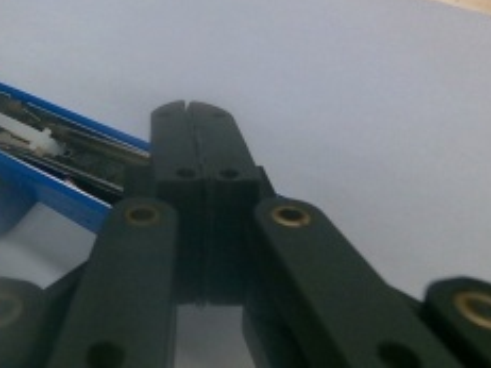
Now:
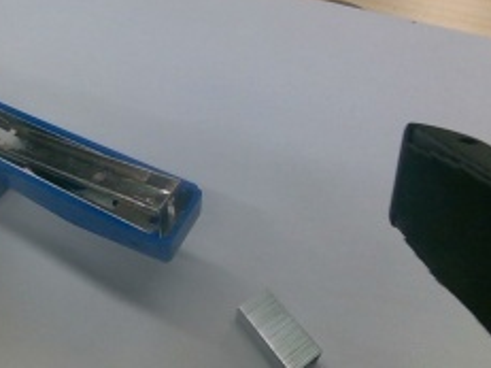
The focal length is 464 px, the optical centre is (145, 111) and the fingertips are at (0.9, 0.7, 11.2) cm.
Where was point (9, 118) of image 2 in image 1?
[40, 113]
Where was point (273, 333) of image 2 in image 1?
out of view
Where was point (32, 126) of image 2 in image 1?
[72, 124]
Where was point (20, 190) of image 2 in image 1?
[53, 205]
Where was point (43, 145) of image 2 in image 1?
[88, 149]
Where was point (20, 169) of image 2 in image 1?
[58, 181]
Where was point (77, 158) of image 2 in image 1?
[131, 165]
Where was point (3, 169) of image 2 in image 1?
[33, 178]
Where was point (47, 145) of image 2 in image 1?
[93, 149]
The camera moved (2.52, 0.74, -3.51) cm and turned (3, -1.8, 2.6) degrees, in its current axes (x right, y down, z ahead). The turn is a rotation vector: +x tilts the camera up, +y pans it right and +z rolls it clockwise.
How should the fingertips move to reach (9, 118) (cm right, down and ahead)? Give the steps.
Same point in image 1: (40, 113)
Lens distortion: small
Without the rotation = (40, 113) rotated by (-3, 1.8, -2.6) degrees = (56, 142)
Disparity in x = 56 - 9 = 47 px
Pixels from centre = 56 - 145 = -89 px
Depth = (focal length * move right - pixels from centre * move ahead) / disparity = (464 * 2.52 - (-89) * (-3.51)) / 47 = (1169.28 - 312.39) / 47 = 856.89 / 47 = 18.2 cm
Right of the camera = (x - centre x) * depth / focal length = (9 - 145) * 18.2 / 464 = -5.3 cm
Down from the camera = (y - centre y) * depth / focal length = (118 - 111) * 18.2 / 464 = 0.3 cm
Offset = (right, down, depth) - fingertips = (-5.3, 0.3, 18.2) - (0.9, 0.7, 11.2) = (-6.2, -0.4, 7.0) cm
Between the fingers? no
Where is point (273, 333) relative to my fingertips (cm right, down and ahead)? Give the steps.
Same point in image 1: out of view, so can't triangulate
Depth ~ 14.3 cm
Right of the camera = (x - centre x) * depth / focal length = (273 - 145) * 14.3 / 464 = 3.9 cm
Down from the camera = (y - centre y) * depth / focal length = (333 - 111) * 14.3 / 464 = 6.8 cm
Offset = (right, down, depth) - fingertips = (3.9, 6.8, 14.3) - (0.9, 0.7, 11.2) = (3.0, 6.1, 3.1) cm
Between the fingers? no
